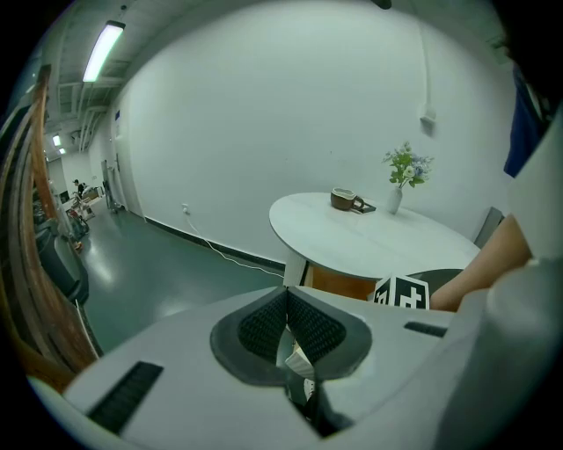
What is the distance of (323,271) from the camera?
43.3 centimetres

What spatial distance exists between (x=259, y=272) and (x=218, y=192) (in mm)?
750

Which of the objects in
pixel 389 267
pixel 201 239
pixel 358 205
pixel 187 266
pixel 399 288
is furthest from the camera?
pixel 201 239

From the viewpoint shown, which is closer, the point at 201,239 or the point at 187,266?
the point at 187,266

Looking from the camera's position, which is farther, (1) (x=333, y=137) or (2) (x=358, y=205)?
(1) (x=333, y=137)

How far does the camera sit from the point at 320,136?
0.625 meters

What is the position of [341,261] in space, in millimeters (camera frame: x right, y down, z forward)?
(117, 76, 251)

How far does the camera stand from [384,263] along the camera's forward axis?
24.9 centimetres

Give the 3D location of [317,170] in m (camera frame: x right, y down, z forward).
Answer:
(0.189, -0.304, 0.712)

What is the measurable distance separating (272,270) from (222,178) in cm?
86.4

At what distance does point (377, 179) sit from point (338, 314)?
32.54 inches

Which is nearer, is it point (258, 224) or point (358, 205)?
point (358, 205)

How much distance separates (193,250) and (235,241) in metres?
0.524

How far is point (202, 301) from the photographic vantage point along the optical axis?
0.809 metres

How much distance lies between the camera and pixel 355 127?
557mm

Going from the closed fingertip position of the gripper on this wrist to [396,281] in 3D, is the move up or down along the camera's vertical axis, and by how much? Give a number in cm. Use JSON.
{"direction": "down", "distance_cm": 2.5}

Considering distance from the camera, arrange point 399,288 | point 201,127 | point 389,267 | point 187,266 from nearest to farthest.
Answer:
point 399,288, point 389,267, point 201,127, point 187,266

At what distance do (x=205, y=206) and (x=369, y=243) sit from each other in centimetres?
117.9

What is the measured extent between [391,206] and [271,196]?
27.15 inches

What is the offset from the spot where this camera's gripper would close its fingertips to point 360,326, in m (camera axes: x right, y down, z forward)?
(0.027, -0.007, -0.064)

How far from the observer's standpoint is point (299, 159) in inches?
27.90

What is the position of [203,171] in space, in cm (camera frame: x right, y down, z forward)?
(-62.1, -40.6, 89.6)

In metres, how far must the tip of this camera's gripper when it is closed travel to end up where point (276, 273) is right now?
1.092

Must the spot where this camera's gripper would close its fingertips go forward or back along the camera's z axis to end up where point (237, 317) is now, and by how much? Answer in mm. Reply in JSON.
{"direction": "back", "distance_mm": 53}

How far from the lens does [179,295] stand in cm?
79.3

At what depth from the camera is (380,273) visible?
0.728ft

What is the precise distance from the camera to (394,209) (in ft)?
1.746
